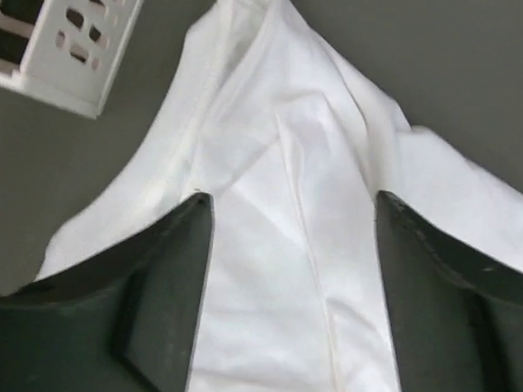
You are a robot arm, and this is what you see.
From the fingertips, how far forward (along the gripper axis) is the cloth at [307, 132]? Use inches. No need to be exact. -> 3 inches
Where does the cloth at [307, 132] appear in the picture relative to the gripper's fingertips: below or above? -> above
